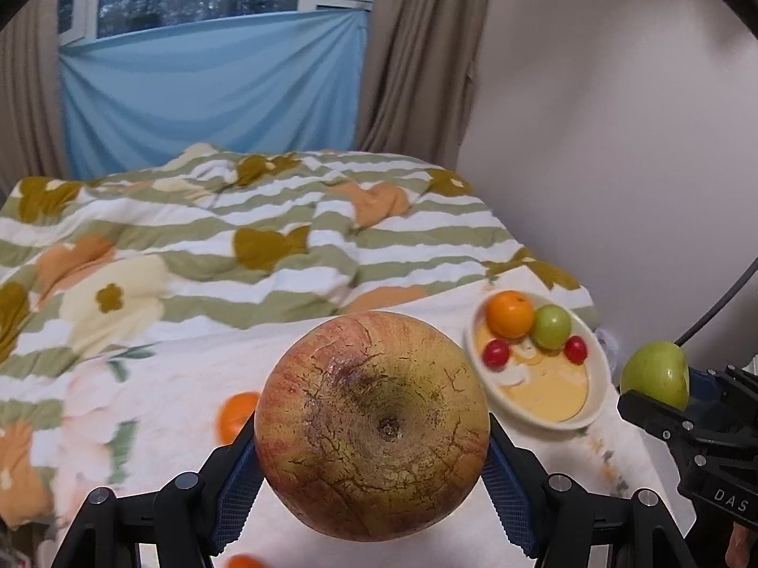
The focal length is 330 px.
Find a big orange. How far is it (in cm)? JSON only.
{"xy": [510, 314], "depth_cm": 35.4}
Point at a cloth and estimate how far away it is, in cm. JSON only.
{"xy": [417, 52], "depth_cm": 94.3}
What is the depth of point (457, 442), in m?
0.081
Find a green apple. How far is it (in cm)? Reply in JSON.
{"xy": [656, 370], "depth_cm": 13.4}
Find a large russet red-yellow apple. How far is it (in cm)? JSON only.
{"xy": [372, 428], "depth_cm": 7.8}
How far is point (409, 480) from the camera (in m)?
0.075
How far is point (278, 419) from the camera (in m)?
0.077
